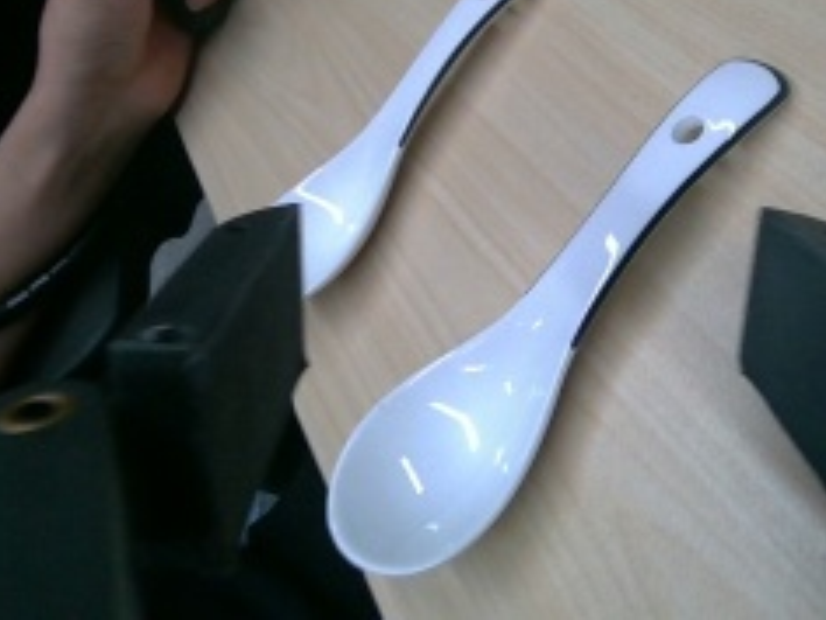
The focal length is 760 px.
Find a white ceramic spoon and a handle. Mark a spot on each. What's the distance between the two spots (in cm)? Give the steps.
White ceramic spoon: pixel (341, 194), depth ~ 22.6 cm
Handle: pixel (733, 99), depth ~ 15.2 cm
Difference across the image ~ 9.1 cm
Depth difference = 22.6 - 15.2 = 7.4 cm
Distance = sqrt(difference across the image**2 + depth difference**2) = sqrt(9.1**2 + 7.4**2) = 11.7 cm
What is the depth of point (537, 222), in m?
0.187
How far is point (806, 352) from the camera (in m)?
0.088
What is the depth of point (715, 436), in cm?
14.1
